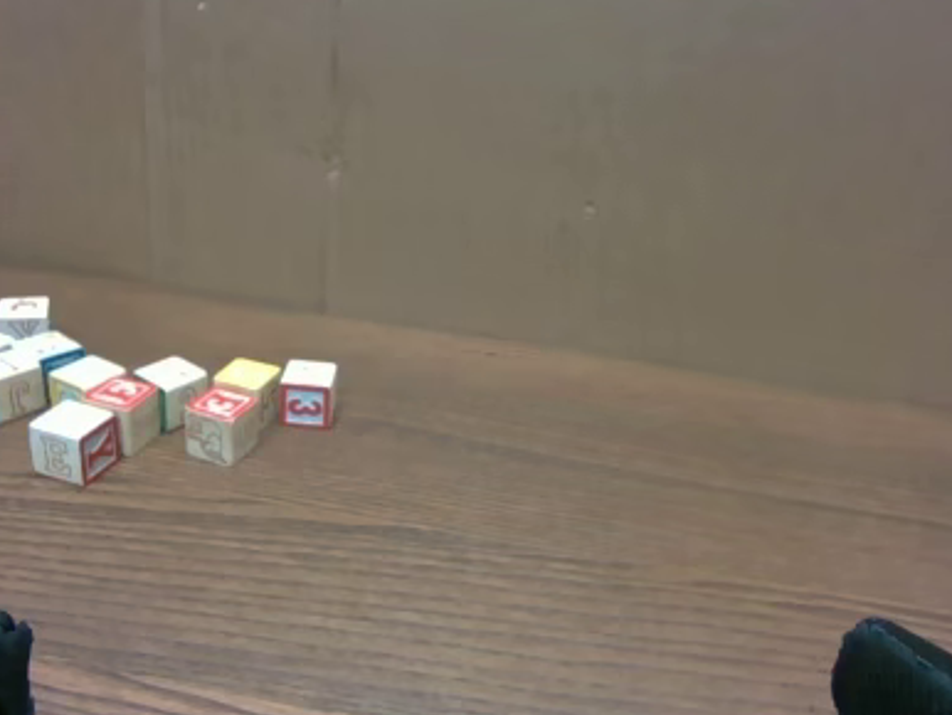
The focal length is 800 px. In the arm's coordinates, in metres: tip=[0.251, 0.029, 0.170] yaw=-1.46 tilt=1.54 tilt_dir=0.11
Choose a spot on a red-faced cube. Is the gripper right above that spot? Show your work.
Red-faced cube: pixel (309, 375)
Spot straight below the gripper: below the picture
Error right in the picture: about -0.073 m
Error up in the picture: about 0.352 m
Picture right, in the arm's axes = (cos(yaw), sin(yaw)) = (cos(-1.46), sin(-1.46)) = (0.111, -0.994)
Picture up, in the arm's axes = (-sin(yaw), cos(yaw)) = (0.994, 0.111)
Move = error right * picture right + error up * picture up = -0.073 * (0.111, -0.994) + 0.352 * (0.994, 0.111) = (0.342, 0.112) m
New position = tip + move = (0.251, 0.029) + (0.342, 0.112) = (0.593, 0.141) m
Length of the move = sqrt(0.342^2 + 0.112^2) = 0.360 m
Lined up (within 0.02 m)? 0.360 >= 0.02, so no
